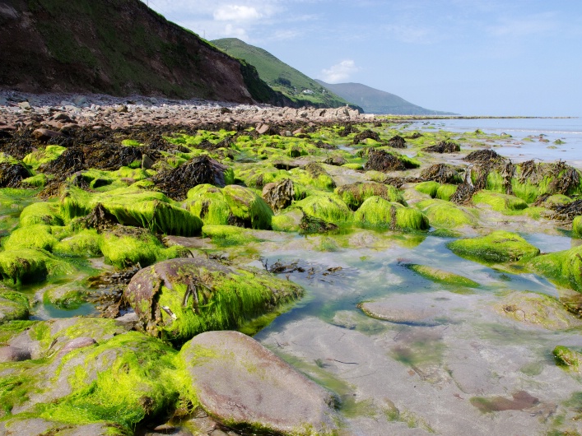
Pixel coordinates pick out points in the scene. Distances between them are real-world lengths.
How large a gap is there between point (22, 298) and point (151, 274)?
1.40m

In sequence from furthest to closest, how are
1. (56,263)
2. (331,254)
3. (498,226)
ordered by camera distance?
(498,226), (331,254), (56,263)

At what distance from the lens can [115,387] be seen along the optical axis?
2.53 meters

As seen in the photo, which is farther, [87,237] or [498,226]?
[498,226]

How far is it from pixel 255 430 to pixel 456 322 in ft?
7.38

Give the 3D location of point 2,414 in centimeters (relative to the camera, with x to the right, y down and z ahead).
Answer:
(-157, 107, 225)

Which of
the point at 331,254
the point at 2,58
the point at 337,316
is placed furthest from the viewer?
the point at 2,58

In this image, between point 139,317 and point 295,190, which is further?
point 295,190

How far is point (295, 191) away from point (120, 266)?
159 inches

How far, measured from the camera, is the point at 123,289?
4.09 m

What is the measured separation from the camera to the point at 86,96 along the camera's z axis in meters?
30.3

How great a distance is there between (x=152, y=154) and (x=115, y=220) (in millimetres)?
5989

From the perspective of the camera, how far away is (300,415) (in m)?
2.39

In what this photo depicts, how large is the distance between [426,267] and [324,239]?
167cm

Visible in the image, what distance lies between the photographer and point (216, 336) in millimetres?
2995

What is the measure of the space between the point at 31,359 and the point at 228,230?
358 centimetres

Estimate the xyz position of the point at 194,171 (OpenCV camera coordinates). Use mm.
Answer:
(-2098, -1012, 8997)

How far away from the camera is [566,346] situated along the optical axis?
132 inches

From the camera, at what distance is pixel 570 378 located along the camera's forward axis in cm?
290

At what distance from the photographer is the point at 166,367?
276 centimetres

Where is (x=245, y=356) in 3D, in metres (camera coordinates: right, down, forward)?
(-0.31, 0.94, 2.79)

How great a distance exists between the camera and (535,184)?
948cm

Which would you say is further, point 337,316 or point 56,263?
point 56,263
